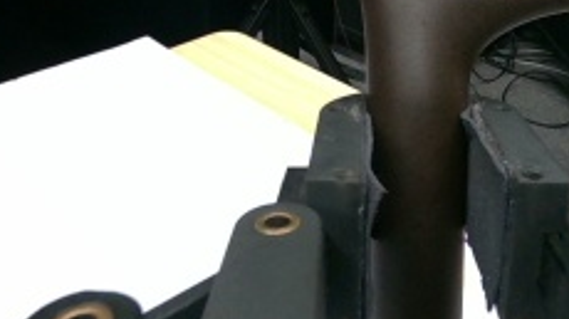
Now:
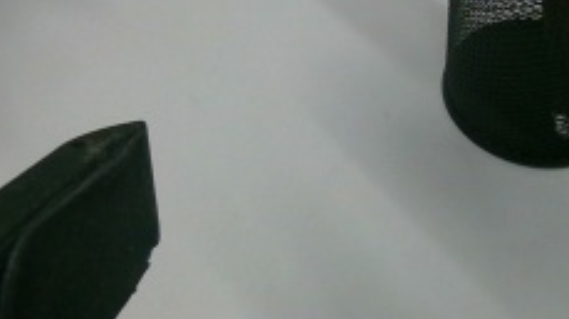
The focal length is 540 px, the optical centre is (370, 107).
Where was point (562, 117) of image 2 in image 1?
out of view
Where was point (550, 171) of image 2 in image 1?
out of view
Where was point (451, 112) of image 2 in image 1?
out of view
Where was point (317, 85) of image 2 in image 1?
out of view
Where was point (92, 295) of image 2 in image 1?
on the gripper
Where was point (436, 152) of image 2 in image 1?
out of view
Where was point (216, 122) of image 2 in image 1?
out of view
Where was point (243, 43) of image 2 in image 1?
out of view
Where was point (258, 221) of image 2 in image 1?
out of view
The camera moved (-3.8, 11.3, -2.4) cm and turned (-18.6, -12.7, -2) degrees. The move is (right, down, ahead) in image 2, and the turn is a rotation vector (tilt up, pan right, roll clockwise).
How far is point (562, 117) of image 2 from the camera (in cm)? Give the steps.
In image 1: out of view, so can't triangulate
Depth ≈ 19.7 cm
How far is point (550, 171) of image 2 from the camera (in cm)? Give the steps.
In image 1: out of view, so can't triangulate
Depth ≈ 21.7 cm
